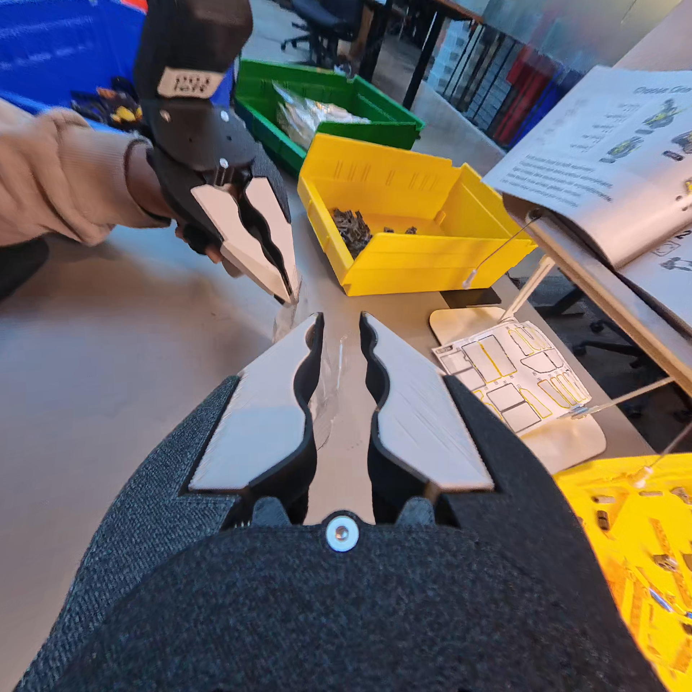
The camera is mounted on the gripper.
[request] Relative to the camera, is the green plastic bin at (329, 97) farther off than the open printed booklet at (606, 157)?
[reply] Yes.
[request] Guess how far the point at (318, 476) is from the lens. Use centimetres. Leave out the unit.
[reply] 23.9
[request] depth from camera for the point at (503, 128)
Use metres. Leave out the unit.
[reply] 4.093
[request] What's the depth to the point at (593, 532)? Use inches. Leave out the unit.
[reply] 10.8
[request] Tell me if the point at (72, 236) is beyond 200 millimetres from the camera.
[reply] Yes.
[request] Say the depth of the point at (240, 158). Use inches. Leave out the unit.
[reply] 8.8
